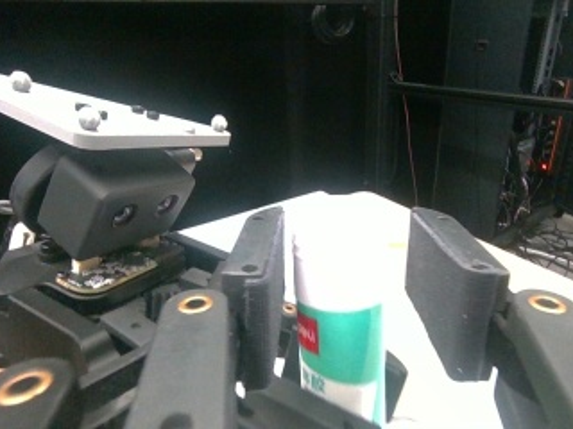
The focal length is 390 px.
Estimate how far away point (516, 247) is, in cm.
182.4
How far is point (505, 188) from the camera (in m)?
1.756
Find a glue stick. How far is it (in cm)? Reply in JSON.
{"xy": [339, 285], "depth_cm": 10.1}
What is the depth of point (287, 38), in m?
1.235
